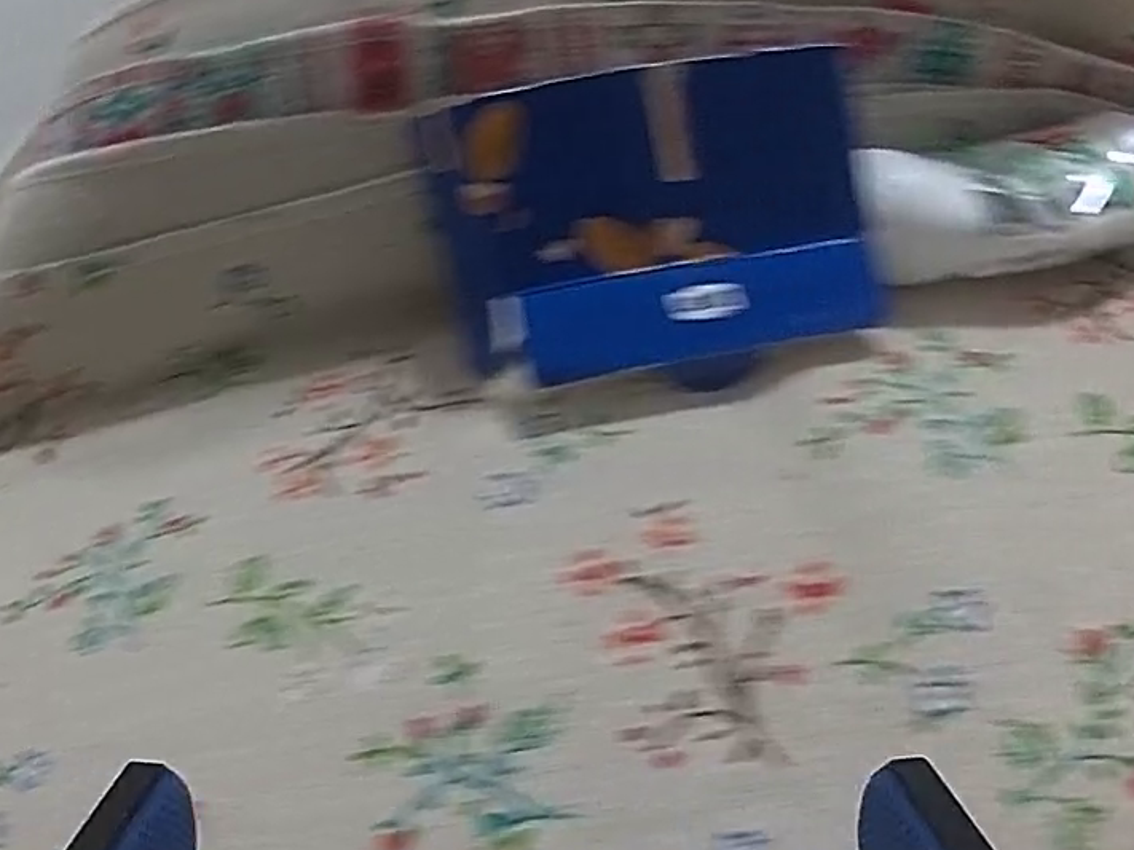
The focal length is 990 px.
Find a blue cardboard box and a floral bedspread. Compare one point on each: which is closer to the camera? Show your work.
Blue cardboard box: pixel (661, 222), depth ≈ 21.9 cm
Floral bedspread: pixel (685, 637), depth ≈ 18.8 cm
Compare the depths: 18.8 < 21.9
Answer: floral bedspread
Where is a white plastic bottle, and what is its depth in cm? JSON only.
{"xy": [1035, 198], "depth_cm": 21.4}
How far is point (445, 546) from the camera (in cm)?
21.6
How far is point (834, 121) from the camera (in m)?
0.208
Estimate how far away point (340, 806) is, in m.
0.180
